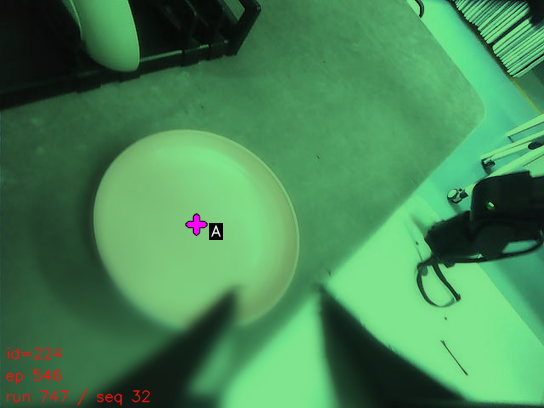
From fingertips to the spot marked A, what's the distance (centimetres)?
around 28.0 cm
